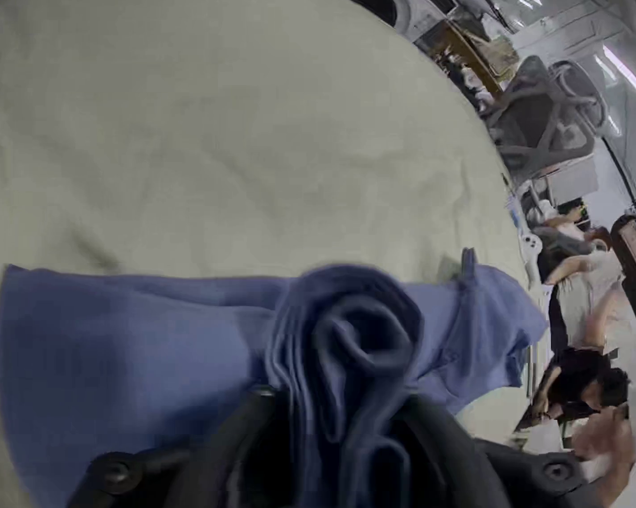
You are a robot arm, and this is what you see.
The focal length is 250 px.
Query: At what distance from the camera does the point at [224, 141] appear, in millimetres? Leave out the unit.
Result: 129
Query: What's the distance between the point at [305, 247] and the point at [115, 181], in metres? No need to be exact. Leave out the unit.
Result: 0.10
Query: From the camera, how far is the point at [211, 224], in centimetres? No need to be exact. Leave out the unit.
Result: 11
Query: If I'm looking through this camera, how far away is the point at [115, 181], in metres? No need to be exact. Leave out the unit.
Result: 0.09
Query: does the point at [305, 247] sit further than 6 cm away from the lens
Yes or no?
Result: Yes
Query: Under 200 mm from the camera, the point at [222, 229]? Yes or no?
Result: Yes
